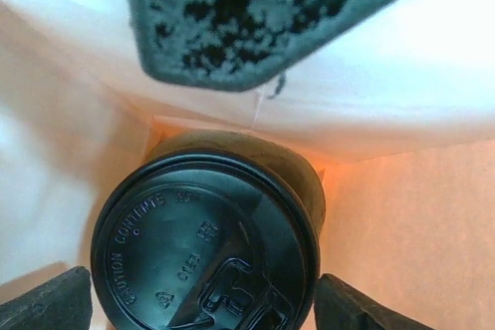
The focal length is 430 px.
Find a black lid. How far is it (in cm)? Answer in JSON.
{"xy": [206, 254], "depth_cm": 13.5}
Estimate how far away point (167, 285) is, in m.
0.139
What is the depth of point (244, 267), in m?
0.134
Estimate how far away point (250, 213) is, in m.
0.130
